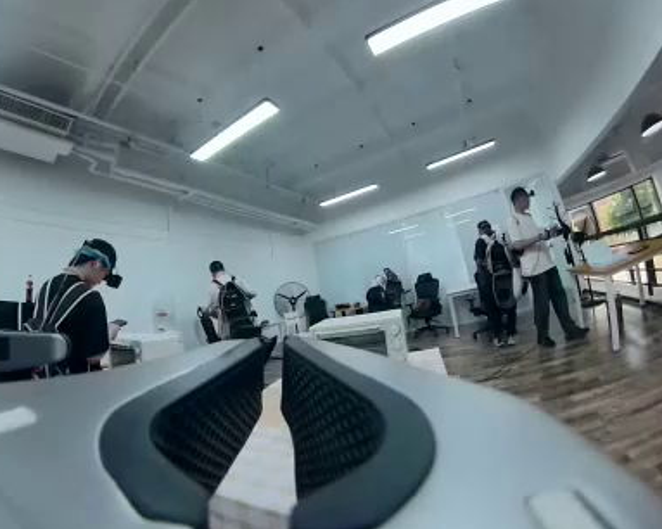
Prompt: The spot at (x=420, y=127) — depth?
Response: 4.39 m

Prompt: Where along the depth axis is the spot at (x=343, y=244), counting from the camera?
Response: 5.97 m

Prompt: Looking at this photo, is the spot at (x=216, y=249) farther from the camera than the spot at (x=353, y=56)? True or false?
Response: true

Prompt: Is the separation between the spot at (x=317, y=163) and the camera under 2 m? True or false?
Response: false

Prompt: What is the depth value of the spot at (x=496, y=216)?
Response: 4.66 m

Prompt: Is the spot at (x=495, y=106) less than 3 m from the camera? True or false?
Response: false

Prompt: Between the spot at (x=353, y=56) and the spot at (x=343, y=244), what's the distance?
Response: 3.99 m

